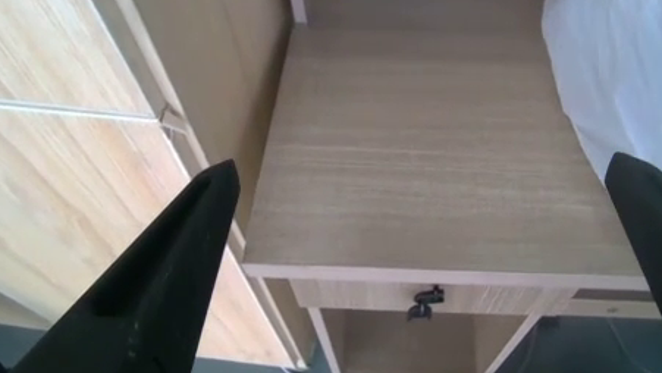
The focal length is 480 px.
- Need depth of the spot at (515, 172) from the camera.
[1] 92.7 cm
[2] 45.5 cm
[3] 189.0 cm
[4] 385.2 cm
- [2] 45.5 cm
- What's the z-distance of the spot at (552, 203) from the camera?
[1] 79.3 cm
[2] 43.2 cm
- [2] 43.2 cm
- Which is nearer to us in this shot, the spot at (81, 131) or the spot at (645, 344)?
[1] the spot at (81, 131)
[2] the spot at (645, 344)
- [1] the spot at (81, 131)
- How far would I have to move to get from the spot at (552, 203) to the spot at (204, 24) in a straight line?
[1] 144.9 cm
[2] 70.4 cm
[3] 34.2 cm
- [3] 34.2 cm
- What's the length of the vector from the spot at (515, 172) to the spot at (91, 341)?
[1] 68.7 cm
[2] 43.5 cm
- [2] 43.5 cm
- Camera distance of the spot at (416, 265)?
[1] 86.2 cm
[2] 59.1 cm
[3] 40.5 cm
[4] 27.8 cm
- [3] 40.5 cm
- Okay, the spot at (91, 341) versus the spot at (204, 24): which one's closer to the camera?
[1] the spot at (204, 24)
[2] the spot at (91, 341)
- [2] the spot at (91, 341)
